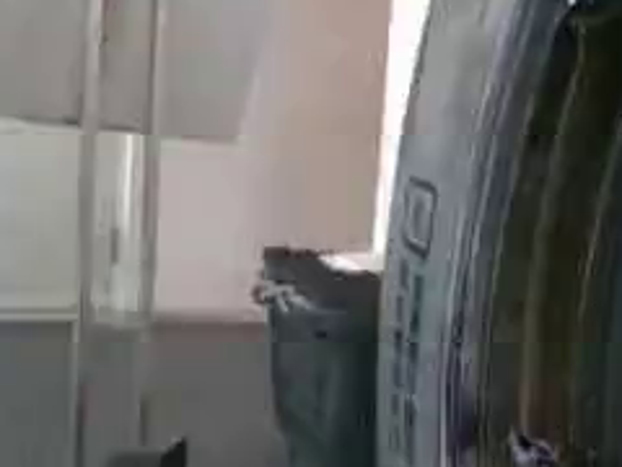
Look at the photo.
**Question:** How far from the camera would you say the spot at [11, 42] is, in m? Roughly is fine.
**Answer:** 1.32 m.

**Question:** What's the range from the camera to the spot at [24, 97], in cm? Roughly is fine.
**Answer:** 137 cm.

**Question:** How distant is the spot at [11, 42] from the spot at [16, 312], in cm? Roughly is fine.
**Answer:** 204 cm.

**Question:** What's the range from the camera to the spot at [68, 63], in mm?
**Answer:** 1392 mm.

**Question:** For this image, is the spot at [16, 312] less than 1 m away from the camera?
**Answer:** No.

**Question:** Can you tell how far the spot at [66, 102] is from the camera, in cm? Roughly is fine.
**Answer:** 141 cm.

